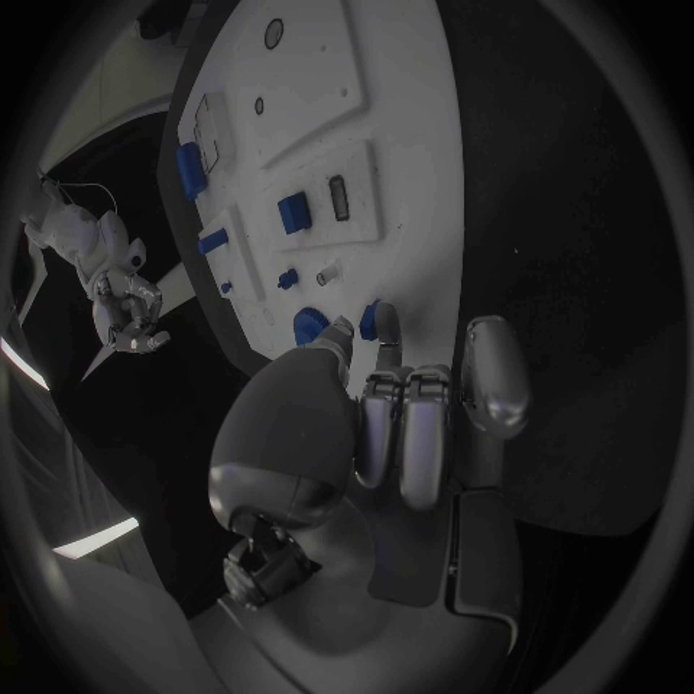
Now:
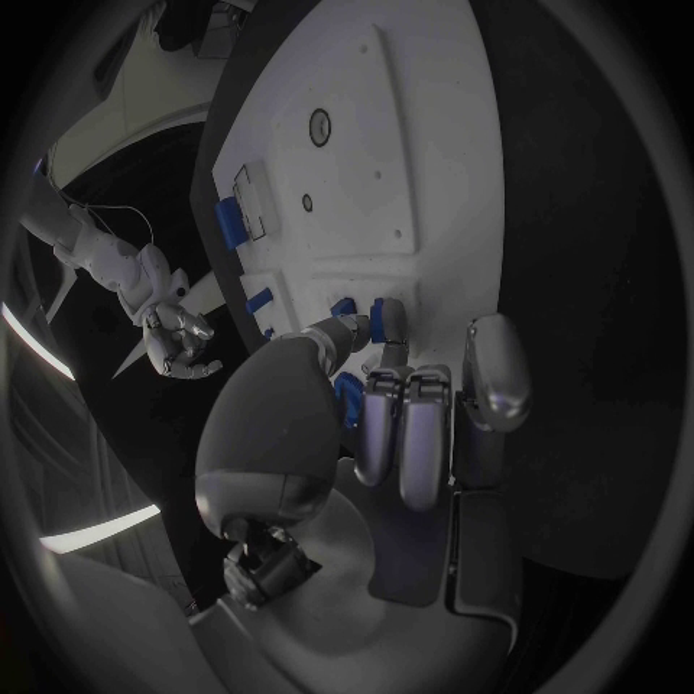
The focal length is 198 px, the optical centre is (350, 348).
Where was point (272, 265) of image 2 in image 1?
[228, 202]
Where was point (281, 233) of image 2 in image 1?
[236, 159]
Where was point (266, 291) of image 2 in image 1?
[221, 232]
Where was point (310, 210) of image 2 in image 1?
[261, 112]
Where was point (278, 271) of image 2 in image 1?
[233, 205]
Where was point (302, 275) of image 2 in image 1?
[255, 198]
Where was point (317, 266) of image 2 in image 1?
[269, 178]
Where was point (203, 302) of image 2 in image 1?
[172, 296]
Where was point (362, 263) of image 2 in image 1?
[311, 150]
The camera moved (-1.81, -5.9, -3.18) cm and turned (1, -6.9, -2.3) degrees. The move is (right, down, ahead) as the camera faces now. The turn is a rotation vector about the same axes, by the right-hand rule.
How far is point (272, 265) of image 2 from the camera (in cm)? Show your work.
Same point in image 1: (228, 202)
Lens distortion: too large to triangulate
Estimated depth ≈ 24.8 cm
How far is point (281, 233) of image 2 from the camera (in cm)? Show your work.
Same point in image 1: (236, 159)
Lens distortion: too large to triangulate
Estimated depth ≈ 20.0 cm
